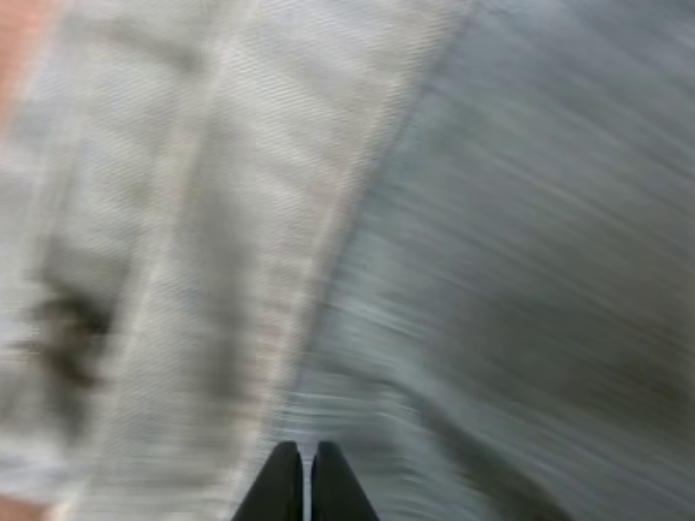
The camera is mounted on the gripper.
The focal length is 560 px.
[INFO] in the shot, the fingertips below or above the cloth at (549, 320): below
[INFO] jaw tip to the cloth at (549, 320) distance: 0.071 m
